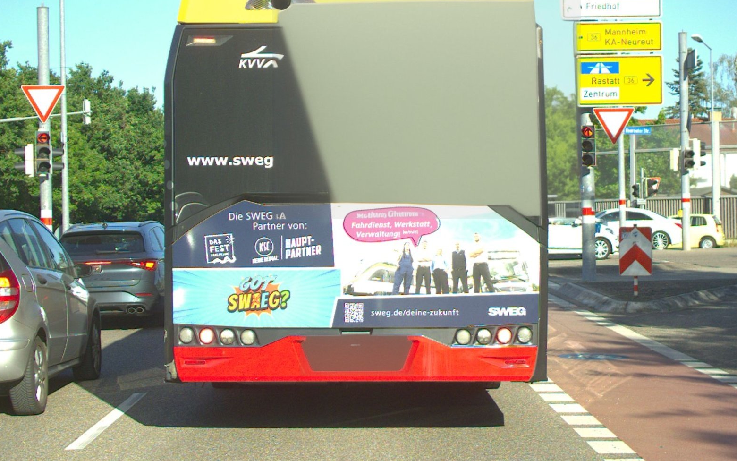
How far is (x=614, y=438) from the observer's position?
11.0m

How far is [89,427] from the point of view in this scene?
11.7m

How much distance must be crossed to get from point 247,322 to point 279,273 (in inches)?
15.1

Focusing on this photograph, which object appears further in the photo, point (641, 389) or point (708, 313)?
point (708, 313)

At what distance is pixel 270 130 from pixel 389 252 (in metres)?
1.10

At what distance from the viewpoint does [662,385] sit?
14.3 m

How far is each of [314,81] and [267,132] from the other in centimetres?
45

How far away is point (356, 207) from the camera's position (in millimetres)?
10482

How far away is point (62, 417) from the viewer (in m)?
12.3

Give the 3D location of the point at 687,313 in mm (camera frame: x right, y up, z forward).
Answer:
(4840, -1252, 24471)

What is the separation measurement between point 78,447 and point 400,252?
8.18 feet

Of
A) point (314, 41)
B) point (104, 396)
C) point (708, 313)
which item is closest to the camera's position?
point (314, 41)

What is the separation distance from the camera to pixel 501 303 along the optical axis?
34.7ft

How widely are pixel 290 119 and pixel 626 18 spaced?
2257 centimetres

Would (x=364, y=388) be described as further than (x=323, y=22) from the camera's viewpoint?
Yes

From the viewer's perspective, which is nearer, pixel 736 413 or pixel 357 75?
pixel 357 75

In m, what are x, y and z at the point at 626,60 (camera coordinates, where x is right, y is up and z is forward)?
(5.13, 3.35, 32.07)

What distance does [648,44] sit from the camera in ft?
105

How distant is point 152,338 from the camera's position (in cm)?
1968

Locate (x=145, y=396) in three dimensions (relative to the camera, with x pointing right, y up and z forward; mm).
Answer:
(-1846, -1365, 13408)

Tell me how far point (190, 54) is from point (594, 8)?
73.9ft

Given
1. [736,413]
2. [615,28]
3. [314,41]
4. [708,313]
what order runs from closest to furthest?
1. [314,41]
2. [736,413]
3. [708,313]
4. [615,28]

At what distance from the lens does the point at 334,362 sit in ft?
35.0
